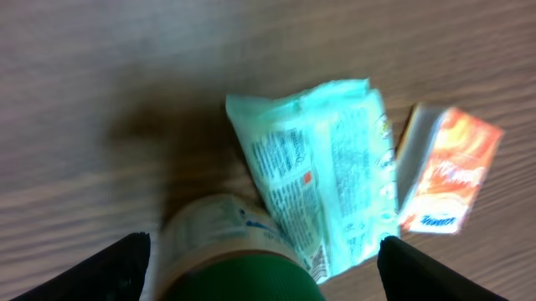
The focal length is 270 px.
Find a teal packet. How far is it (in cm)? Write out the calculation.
Pixel: (315, 137)
Opposite edges: (261, 194), (392, 142)
Apparent span = √((392 − 261)² + (194 − 142)²) = 141 px
Real span ≈ 7.1 cm
Distance from the camera = focal length × real span / apparent span = 270 × 7.1 / 141 = 13.6 cm
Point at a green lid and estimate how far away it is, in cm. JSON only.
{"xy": [263, 277], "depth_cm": 8.7}
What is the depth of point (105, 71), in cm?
12.3
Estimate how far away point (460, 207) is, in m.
0.166
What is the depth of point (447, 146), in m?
0.154
